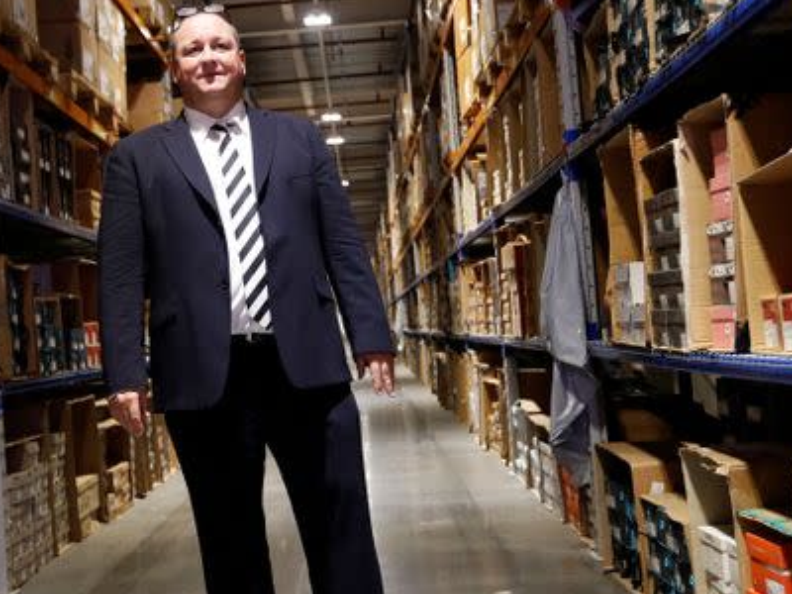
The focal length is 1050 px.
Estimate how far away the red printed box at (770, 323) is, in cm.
257.3
